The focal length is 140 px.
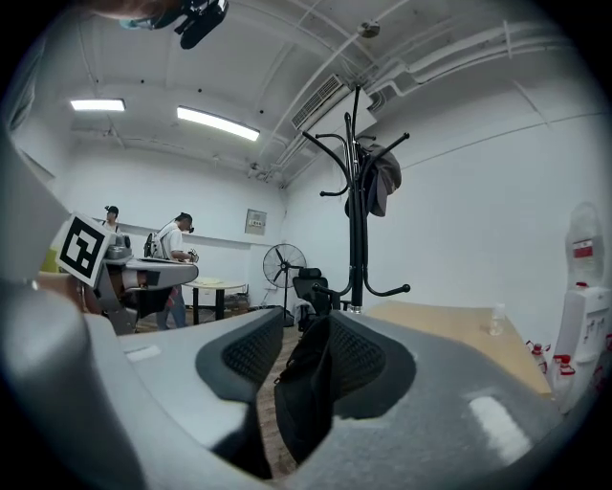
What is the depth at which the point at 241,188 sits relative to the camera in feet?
9.461

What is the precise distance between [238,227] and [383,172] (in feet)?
9.560

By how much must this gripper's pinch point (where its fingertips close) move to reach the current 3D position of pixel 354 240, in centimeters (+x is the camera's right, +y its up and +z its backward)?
(14.2, 5.6, -28.8)

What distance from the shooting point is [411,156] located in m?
1.182

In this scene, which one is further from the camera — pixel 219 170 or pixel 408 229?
pixel 219 170

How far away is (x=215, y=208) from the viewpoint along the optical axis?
2.563 metres

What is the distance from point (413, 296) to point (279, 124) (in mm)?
2575

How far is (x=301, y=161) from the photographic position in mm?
2711

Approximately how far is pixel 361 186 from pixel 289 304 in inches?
106.61

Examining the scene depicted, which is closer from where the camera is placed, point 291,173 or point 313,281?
point 313,281

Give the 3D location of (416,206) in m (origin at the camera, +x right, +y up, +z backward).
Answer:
(1.048, 0.339, -1.160)

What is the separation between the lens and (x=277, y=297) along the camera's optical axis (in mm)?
3009

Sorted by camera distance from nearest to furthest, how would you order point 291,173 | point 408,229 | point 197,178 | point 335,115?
1. point 408,229
2. point 335,115
3. point 197,178
4. point 291,173

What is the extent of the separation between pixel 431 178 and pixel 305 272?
184.4 centimetres

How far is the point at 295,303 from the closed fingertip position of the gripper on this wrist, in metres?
1.390

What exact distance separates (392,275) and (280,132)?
2628mm

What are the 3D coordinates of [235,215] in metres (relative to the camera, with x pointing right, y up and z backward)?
(-1.459, 0.537, -2.785)

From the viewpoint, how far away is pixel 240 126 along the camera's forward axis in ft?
4.864

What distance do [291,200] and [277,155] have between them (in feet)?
3.318

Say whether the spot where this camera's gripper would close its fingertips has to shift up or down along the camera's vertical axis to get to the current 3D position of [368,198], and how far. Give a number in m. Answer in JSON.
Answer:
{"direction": "up", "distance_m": 0.181}

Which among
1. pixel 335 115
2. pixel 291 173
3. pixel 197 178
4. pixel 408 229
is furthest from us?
pixel 291 173

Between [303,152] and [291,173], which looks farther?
[291,173]

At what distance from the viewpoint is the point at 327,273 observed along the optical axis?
2027 mm

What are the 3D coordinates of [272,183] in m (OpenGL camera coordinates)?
(-0.833, 1.424, -3.317)

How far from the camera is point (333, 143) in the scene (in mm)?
1832

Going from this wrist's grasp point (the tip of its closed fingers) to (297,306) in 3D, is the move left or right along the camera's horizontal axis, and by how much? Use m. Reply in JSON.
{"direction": "left", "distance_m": 0.074}

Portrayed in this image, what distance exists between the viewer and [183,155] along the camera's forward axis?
84.74 inches
